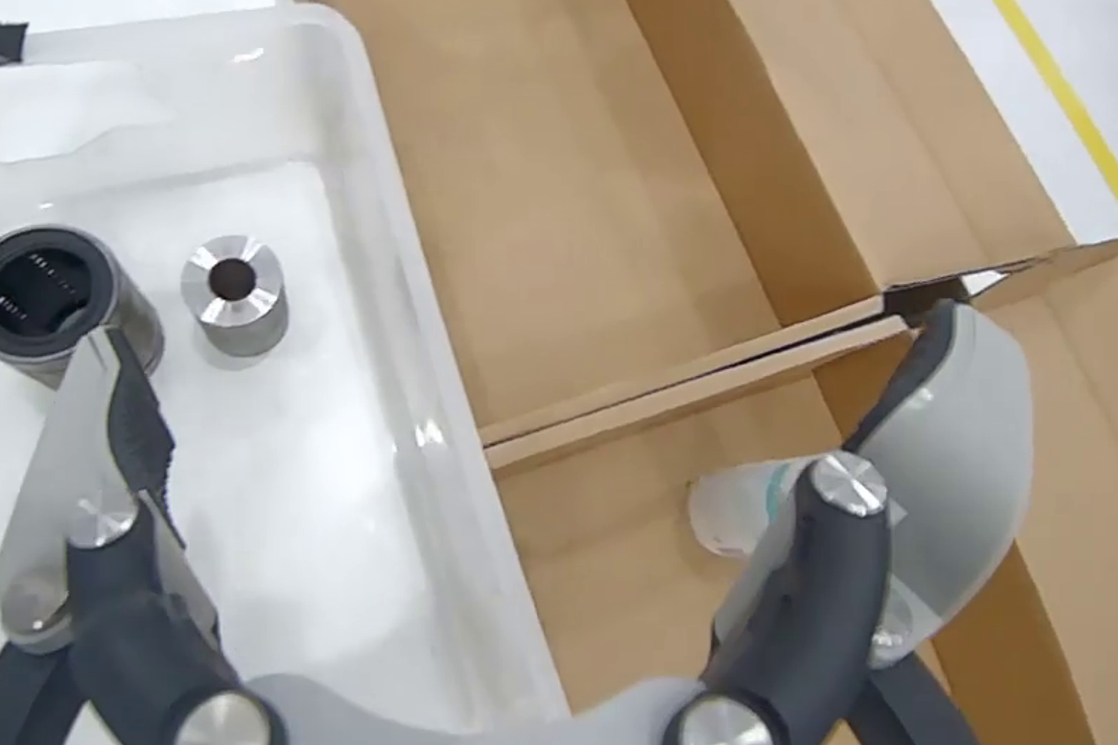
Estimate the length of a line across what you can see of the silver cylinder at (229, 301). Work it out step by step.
Real size ≈ 3.8 cm
Edge pixels: (198, 323), (281, 266)
Size in the image = sqrt((281 - 198)^2 + (323 - 266)^2) = 101 px
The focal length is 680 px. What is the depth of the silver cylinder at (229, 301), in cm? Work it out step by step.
Depth = focal length * real size / size in the image = 680 * 3.8 / 101 = 25.6 cm
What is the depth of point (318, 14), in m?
0.26
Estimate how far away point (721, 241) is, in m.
0.38
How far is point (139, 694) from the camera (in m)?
0.07
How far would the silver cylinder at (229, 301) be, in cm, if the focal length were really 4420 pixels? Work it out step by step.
Depth = focal length * real size / size in the image = 4420 * 3.8 / 101 = 166.3 cm
